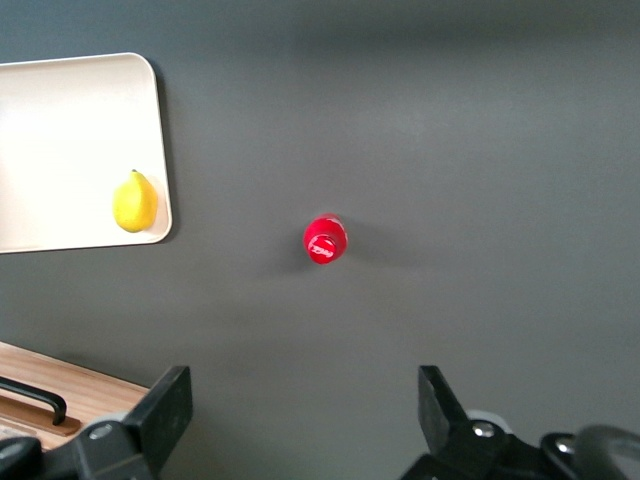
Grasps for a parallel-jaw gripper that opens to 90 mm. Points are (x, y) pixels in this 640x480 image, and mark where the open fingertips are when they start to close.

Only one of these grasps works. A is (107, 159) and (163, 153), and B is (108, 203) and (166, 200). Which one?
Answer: B

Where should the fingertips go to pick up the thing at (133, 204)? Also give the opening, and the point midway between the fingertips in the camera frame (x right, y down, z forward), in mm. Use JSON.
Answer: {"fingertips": [[109, 197], [167, 206]], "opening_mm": 85, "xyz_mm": [-262, -55, 540]}

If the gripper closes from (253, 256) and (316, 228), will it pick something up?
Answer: No

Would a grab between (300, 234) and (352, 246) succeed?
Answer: Yes

